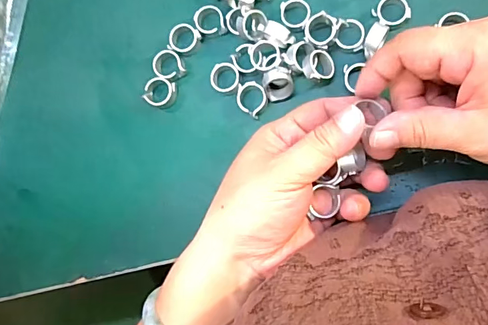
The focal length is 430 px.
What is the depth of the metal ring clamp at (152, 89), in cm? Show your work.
Endpoints: (142, 94), (176, 94)
Actual size ≈ 2.4 cm
Apparent size = 176 − 142 = 34 px
Distance = focal length × actual size / apparent size = 430 × 2.4 / 34 = 30.4 cm
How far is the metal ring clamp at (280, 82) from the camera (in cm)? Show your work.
Endpoints: (278, 66), (278, 102)
Actual size ≈ 2.4 cm
Apparent size = 102 − 66 = 36 px
Distance = focal length × actual size / apparent size = 430 × 2.4 / 36 = 28.7 cm
